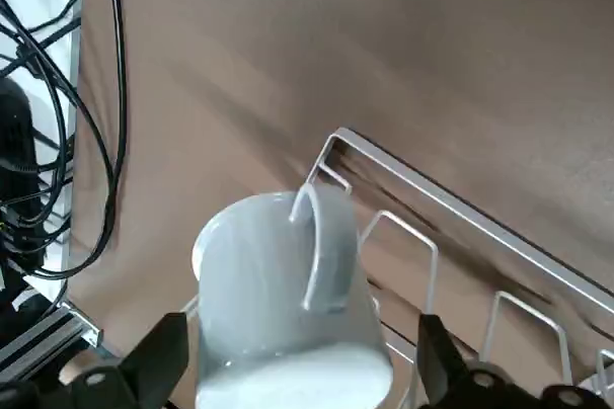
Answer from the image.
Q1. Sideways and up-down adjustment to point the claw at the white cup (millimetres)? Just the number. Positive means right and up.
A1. [-2, 20]

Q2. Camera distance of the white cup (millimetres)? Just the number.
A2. 115

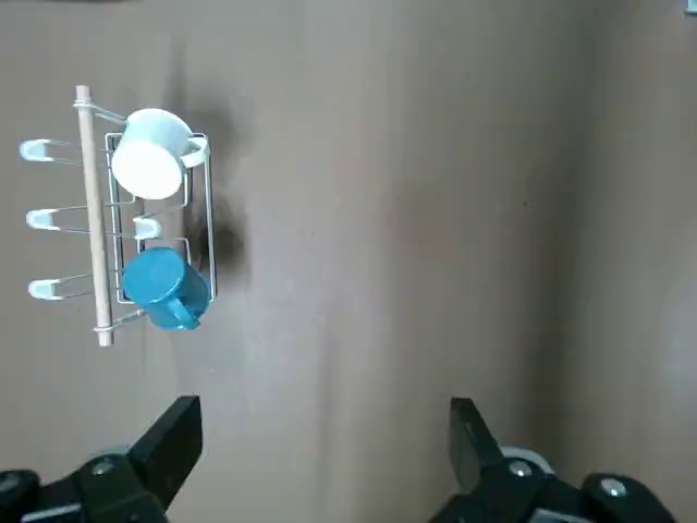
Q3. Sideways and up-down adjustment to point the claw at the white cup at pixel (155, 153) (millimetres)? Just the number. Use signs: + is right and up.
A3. [-184, 128]

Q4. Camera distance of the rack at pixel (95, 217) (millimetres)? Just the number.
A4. 403

